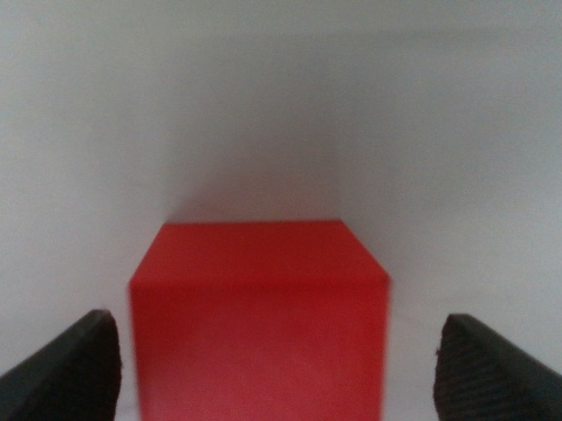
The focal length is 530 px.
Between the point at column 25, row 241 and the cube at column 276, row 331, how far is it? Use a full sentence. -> The point at column 25, row 241 lies at a distance from the cube at column 276, row 331 of about 90 millimetres.
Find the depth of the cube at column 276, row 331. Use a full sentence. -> Along the camera's viewing axis, the cube at column 276, row 331 is 112 millimetres out.
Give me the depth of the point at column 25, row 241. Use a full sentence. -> The range from the camera to the point at column 25, row 241 is 157 millimetres.
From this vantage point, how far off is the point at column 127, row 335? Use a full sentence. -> From the look of it, the point at column 127, row 335 is 167 millimetres from the camera.
